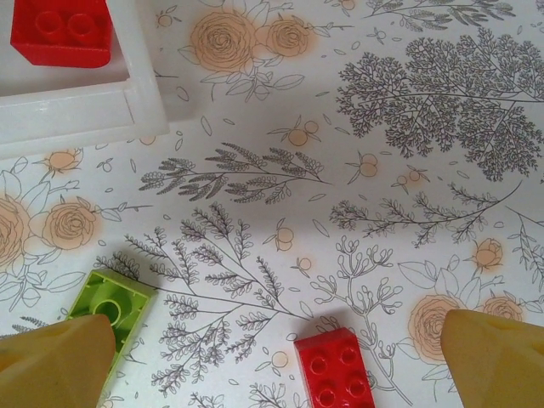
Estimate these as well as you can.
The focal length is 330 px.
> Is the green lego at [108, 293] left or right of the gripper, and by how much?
left: 8.7 cm
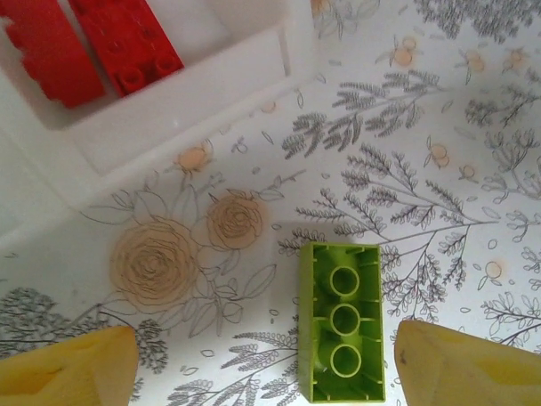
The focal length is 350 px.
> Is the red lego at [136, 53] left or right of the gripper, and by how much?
left: 5.7 cm
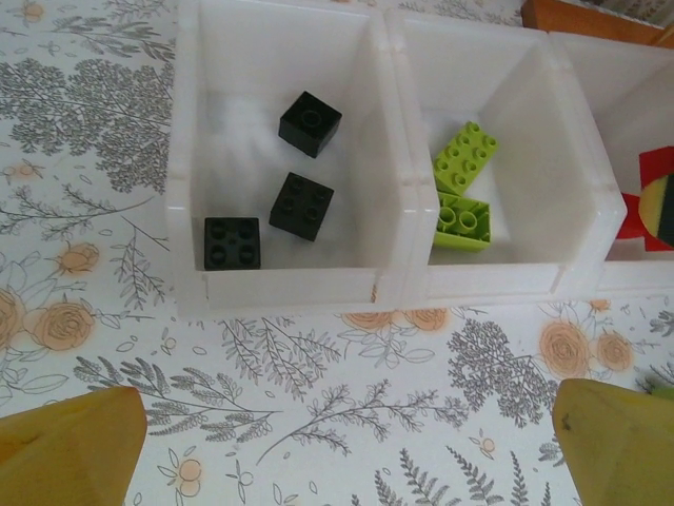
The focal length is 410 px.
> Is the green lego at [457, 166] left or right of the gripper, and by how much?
right: 8.2 cm
